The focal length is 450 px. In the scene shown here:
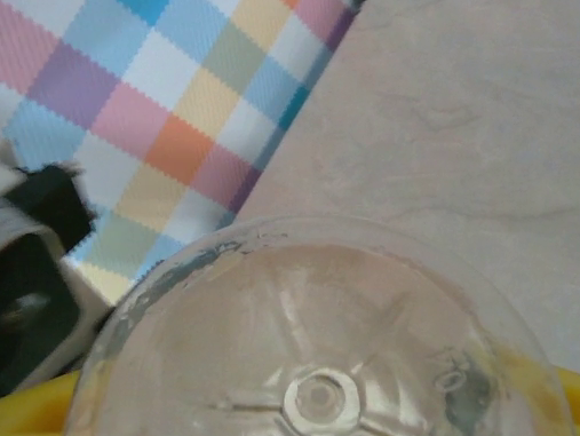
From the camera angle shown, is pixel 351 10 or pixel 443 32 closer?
pixel 443 32

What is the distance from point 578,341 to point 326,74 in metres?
0.542

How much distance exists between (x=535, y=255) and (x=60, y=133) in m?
0.594

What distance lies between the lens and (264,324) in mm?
75

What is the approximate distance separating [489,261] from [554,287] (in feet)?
0.204

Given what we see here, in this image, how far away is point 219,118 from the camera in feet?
2.432

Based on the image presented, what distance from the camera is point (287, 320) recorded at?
7.6 cm

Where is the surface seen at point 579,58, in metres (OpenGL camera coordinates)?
(0.296, 0.162, -0.438)

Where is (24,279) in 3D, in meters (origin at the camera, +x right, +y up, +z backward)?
(-0.057, -0.013, -0.099)

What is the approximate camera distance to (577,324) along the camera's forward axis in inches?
13.83

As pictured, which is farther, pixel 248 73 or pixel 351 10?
pixel 351 10

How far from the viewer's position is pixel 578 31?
1.482 ft

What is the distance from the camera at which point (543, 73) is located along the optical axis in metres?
0.459

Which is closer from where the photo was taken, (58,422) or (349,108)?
(58,422)

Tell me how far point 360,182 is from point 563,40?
0.275 m

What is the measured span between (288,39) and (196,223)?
35.8 cm

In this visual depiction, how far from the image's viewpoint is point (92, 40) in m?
0.602

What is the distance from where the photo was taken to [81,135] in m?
0.629

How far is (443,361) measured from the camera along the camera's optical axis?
0.071m

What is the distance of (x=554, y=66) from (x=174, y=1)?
1.679 ft

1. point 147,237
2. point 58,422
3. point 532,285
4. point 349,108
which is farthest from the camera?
point 147,237

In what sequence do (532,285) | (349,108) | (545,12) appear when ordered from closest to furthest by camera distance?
(532,285) < (545,12) < (349,108)

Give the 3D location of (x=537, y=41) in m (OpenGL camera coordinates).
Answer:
(0.276, 0.197, -0.481)
